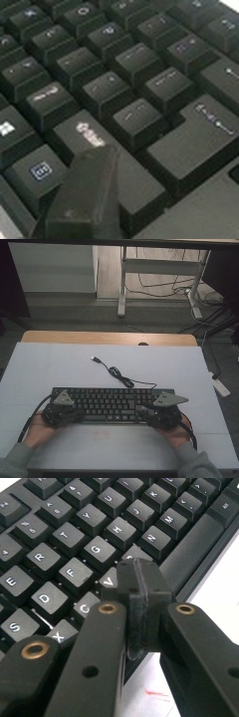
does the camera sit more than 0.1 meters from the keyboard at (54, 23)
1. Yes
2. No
1
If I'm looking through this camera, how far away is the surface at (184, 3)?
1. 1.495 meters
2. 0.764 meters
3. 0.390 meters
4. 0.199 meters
4
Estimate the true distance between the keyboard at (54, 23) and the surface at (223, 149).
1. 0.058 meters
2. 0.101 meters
2
